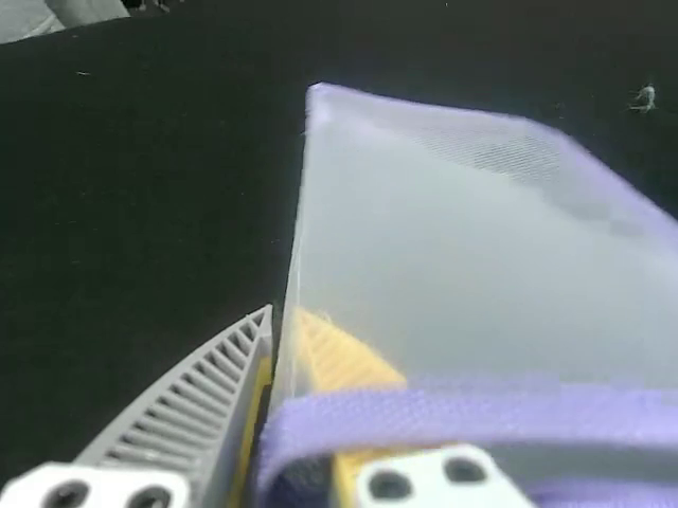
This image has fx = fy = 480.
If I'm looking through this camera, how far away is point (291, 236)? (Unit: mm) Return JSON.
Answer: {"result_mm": 231}
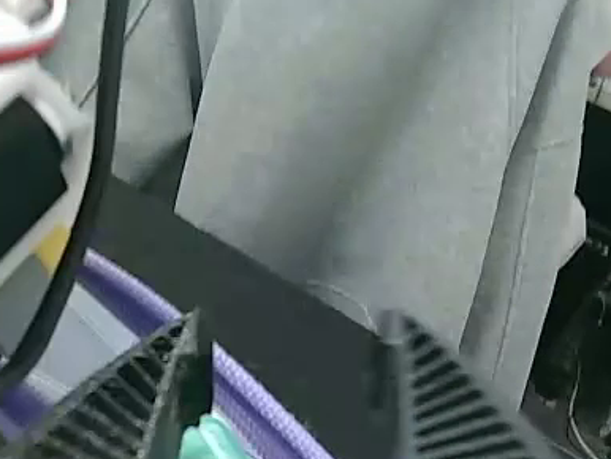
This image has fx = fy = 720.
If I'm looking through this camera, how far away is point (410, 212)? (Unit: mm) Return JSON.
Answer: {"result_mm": 630}
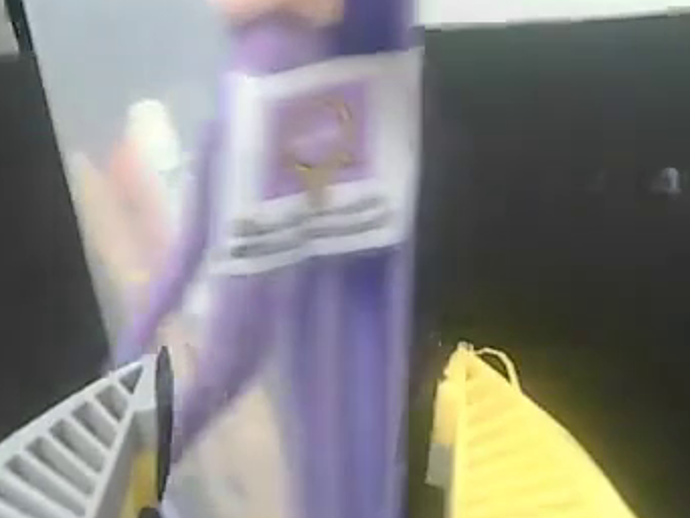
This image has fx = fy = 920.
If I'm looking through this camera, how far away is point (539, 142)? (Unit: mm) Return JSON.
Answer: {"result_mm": 505}
